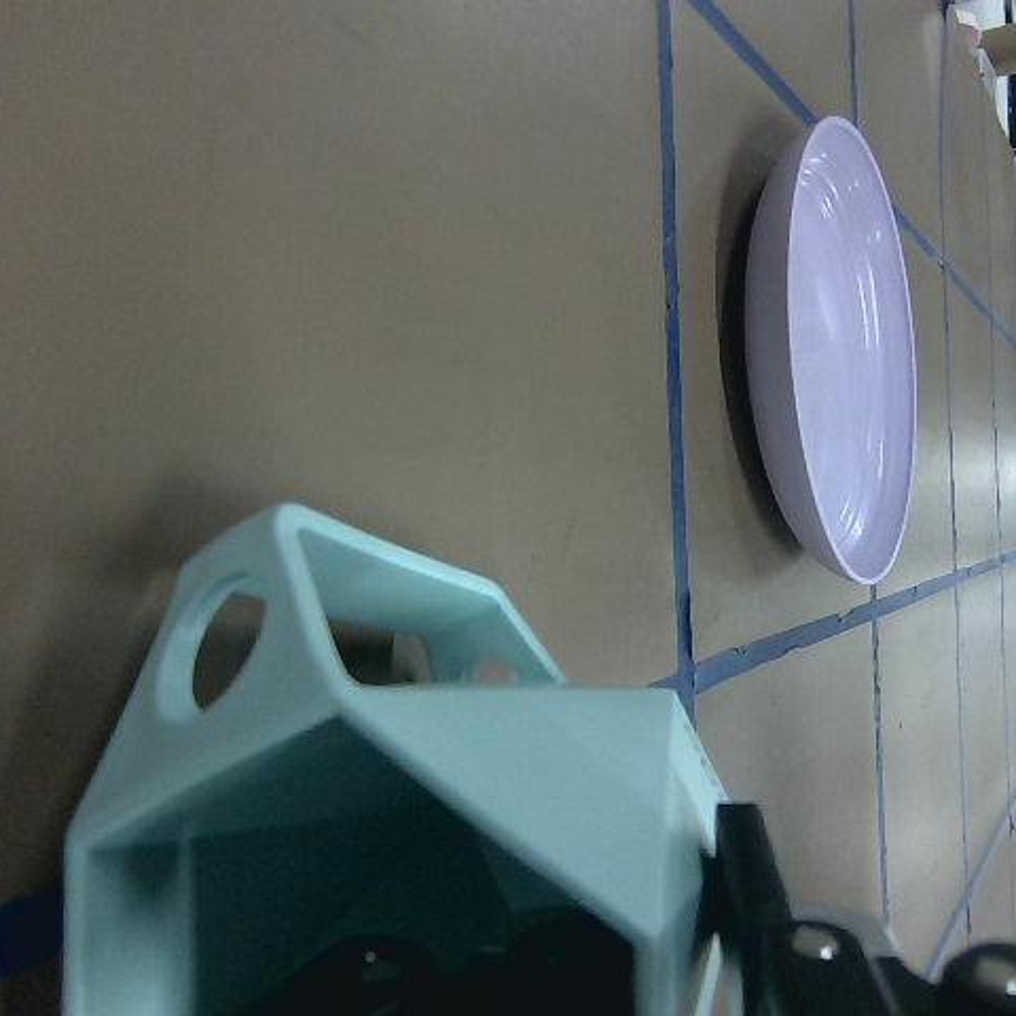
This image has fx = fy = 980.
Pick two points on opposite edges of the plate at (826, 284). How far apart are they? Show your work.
Actual size ≈ 18.2 cm
Edges: (830, 119), (830, 566)
Size in pixels = 566 - 119 = 447 px
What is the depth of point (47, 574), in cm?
13.9
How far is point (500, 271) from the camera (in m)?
0.239
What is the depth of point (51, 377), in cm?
14.0
